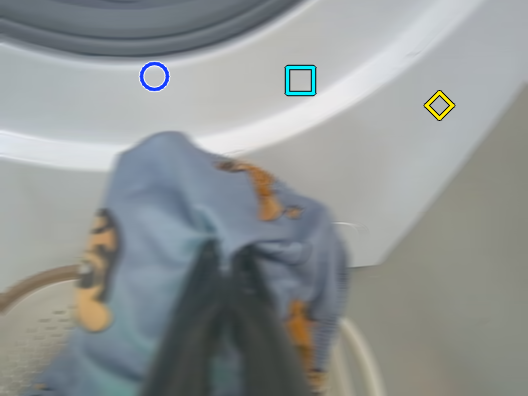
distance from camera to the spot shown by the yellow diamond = 265 millimetres
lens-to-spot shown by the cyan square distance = 237 millimetres
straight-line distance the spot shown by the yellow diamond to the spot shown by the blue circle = 203 millimetres
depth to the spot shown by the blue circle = 212 millimetres
